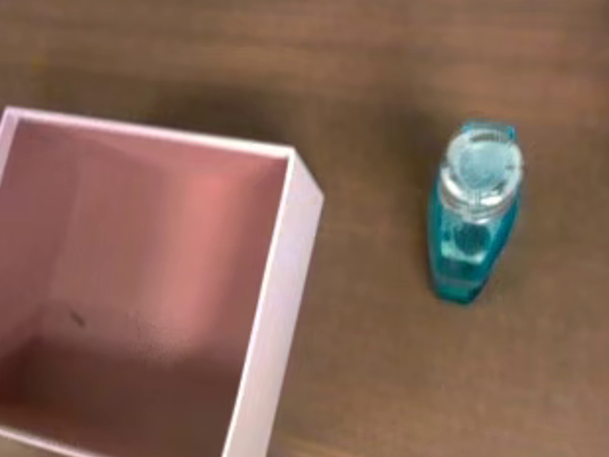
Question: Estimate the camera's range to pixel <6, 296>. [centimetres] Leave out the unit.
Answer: 42.9

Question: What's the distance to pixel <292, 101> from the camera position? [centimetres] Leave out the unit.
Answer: 47.1

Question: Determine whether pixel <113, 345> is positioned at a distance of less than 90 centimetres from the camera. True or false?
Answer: true

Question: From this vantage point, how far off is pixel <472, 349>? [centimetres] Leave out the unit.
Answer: 40.3

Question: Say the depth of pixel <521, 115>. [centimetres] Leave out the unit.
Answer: 43.3

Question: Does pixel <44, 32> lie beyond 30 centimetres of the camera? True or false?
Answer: true

